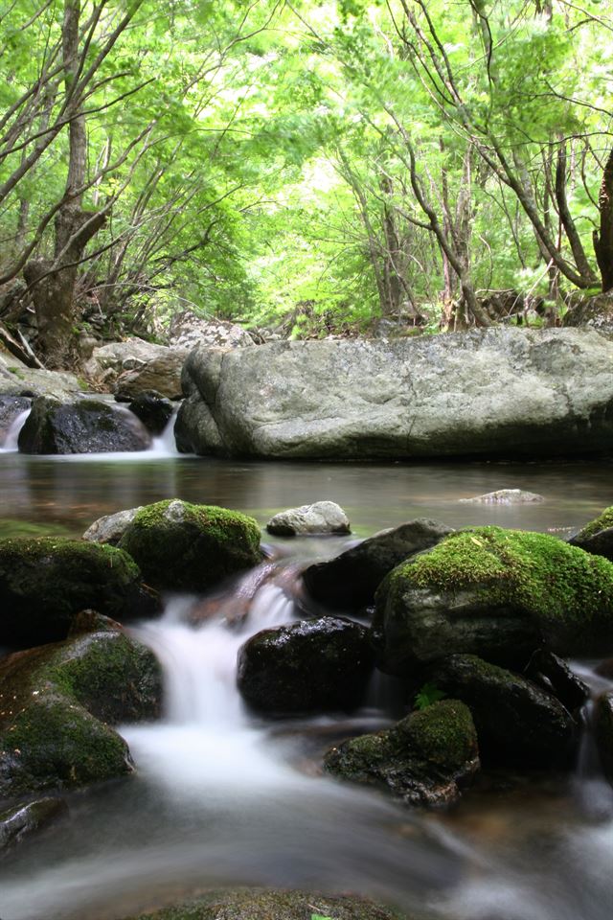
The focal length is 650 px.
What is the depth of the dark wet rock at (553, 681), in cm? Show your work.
Opposite edges: (531, 656), (587, 702)
Physical size ≈ 31.3 cm
Size in the image = √((587 - 531)² + (702 - 656)²) = 72 px
Distance from the camera = focal length · physical size / size in the image = 650 · 31.3 / 72 = 282.6 cm
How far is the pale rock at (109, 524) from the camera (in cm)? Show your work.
Opposite edges: (82, 537), (143, 508)
Physical size ≈ 43.0 cm
Size in the image = √((143 - 82)² + (537 - 508)²) = 68 px
Distance from the camera = focal length · physical size / size in the image = 650 · 43.0 / 68 = 411.0 cm
